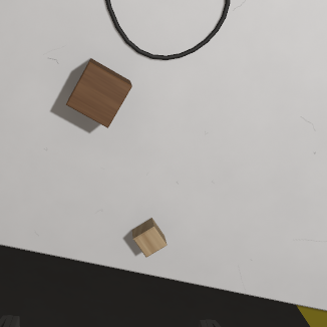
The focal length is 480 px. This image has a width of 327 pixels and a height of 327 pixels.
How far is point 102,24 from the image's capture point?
0.37m

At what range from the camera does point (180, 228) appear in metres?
0.43

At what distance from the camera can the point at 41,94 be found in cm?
38.1

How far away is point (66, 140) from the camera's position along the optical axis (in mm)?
395

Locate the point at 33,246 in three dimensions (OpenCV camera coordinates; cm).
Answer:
(-11.7, 7.5, 41.9)

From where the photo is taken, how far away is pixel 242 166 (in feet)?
1.38

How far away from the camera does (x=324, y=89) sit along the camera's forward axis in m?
0.41

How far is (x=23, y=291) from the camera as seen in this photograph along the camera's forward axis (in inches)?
37.88

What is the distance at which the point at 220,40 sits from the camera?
0.39 meters

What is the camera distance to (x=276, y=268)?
452 millimetres
